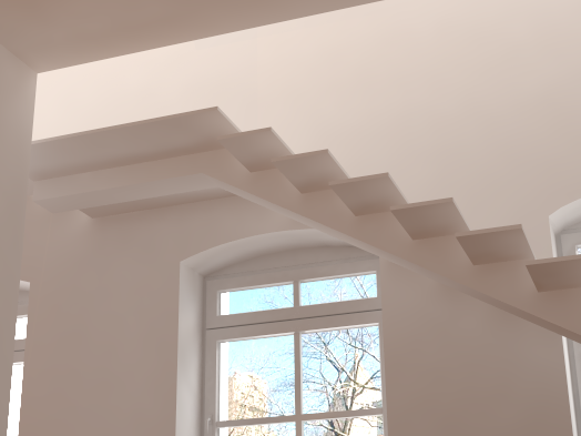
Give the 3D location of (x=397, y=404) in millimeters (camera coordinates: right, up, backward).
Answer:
(595, -1036, -5436)

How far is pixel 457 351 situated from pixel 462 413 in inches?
13.6

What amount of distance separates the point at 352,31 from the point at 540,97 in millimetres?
1328

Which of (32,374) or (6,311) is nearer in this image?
(6,311)

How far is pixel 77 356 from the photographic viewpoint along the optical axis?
6.27m

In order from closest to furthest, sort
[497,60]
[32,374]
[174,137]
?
[174,137] → [497,60] → [32,374]

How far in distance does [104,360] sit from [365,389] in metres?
2.37

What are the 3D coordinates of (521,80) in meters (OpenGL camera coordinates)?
(1.37, 0.82, -5.83)

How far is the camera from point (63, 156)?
5679mm

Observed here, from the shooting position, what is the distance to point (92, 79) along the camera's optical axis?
6995mm

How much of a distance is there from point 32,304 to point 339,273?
2.05 metres

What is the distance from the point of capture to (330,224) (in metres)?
5.20

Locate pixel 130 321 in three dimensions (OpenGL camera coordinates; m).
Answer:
(-1.01, -0.65, -6.22)

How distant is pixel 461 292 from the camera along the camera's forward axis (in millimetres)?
5054

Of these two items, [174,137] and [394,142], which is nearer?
[174,137]

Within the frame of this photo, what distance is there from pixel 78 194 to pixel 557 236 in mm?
2853

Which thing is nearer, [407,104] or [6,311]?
[6,311]

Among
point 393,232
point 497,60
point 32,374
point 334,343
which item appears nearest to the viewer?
point 393,232

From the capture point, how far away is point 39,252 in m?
6.65

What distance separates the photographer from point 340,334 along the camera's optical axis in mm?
7942

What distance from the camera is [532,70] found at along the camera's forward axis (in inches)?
229

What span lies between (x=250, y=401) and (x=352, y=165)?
9.14ft

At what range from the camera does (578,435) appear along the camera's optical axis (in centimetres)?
538
